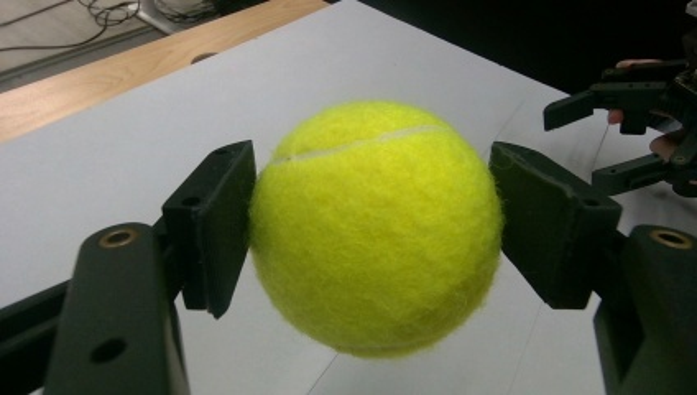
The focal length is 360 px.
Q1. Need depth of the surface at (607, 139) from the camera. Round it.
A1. about 39 cm

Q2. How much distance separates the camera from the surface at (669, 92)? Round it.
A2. about 27 cm

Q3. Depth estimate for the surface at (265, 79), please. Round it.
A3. about 38 cm

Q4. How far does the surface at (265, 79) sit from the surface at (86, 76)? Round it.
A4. about 19 cm

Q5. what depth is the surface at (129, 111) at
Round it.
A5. about 32 cm

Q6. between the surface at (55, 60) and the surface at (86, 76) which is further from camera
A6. the surface at (55, 60)

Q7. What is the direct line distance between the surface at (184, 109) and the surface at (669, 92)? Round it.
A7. about 40 cm

